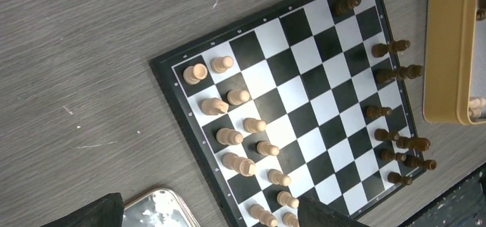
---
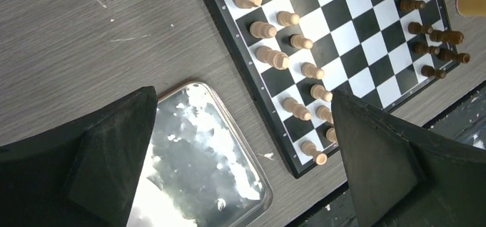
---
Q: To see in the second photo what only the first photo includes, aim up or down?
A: up
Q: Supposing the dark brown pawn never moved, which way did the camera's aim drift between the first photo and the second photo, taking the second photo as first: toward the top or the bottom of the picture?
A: the top
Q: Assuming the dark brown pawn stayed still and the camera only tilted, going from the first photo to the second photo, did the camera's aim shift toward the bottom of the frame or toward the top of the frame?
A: toward the bottom of the frame
